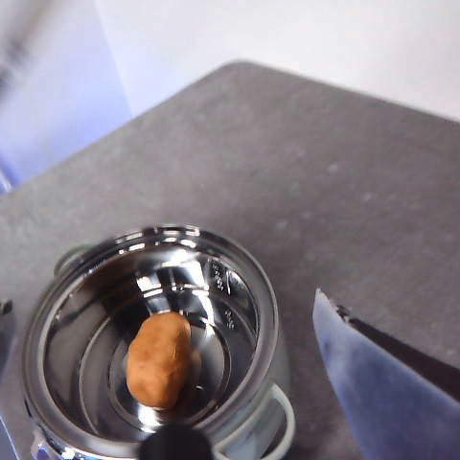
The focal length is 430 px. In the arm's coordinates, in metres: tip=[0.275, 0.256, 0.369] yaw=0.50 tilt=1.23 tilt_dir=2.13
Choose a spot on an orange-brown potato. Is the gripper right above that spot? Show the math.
Orange-brown potato: at (159, 358)
Spot straight below the gripper: (196, 419)
Error right in the image ~ -0.049 m
Error up in the image ~ 0.136 m
Image right, in the arm's axes = (cos(yaw), sin(yaw)) = (cos(0.50), sin(0.50)) = (0.878, 0.479)
Image up, in the arm's axes = (-sin(yaw), cos(yaw)) = (-0.479, 0.878)
Move = error right * image right + error up * image up = -0.049 * (0.878, 0.479) + 0.136 * (-0.479, 0.878) = (-0.108, 0.096) m
Target = tip + move = (0.275, 0.256) + (-0.108, 0.096) = (0.167, 0.352) m
Distance to move = sqrt((-0.108)**2 + 0.096**2) = 0.144 m
Lined up (within 0.02 m)? 0.144 >= 0.02, so no
